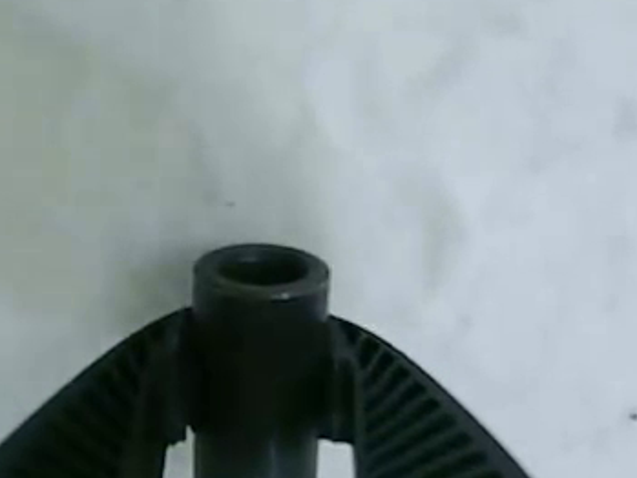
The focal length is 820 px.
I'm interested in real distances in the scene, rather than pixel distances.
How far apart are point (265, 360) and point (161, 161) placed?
4.3cm

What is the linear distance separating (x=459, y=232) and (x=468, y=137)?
0.018m

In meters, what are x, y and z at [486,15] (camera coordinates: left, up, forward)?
(-0.027, 0.037, 0.136)

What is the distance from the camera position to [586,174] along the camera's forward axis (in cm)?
14.7

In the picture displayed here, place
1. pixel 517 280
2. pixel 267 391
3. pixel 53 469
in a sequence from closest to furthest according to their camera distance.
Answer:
pixel 53 469 → pixel 267 391 → pixel 517 280

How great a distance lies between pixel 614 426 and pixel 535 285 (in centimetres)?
3.5

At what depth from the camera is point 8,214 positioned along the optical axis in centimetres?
14.3

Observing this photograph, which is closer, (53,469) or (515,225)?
(53,469)

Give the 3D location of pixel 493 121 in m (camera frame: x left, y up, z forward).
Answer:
(-0.030, 0.020, 0.143)

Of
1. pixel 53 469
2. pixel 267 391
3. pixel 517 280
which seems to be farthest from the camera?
pixel 517 280

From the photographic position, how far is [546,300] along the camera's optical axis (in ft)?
0.510

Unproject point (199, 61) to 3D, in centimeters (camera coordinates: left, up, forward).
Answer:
(2.0, 3.0, 13.6)

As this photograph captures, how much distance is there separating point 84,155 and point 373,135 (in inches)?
1.97

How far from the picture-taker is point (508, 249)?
151mm

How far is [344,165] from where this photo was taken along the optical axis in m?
0.144

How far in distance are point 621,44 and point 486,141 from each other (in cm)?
2.7

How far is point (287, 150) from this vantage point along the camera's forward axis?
0.466 feet

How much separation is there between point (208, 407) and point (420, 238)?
0.164ft

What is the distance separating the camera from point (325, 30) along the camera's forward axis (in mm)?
135

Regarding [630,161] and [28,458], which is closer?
[28,458]

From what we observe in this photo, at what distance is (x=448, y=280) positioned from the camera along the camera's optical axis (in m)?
0.153

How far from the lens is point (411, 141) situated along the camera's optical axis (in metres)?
0.143
